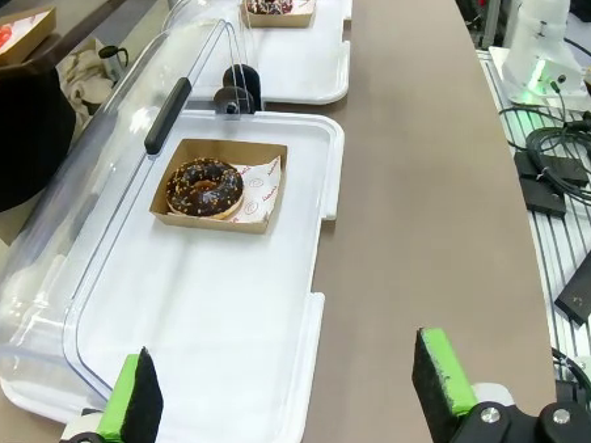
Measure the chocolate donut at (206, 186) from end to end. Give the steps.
Physical span ≈ 9.1 cm
Edges: (167, 188), (243, 188)
Span in pixels = 243 - 167 = 76 px
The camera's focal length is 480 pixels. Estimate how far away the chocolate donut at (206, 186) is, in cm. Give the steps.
Distance from the camera = focal length × physical span / span in pixels = 480 × 9.1 / 76 = 57.5 cm
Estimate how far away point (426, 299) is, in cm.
46.5
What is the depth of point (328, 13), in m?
0.88
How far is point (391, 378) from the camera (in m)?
0.42
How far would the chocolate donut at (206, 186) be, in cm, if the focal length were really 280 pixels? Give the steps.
Distance from the camera = focal length × physical span / span in pixels = 280 × 9.1 / 76 = 33.5 cm
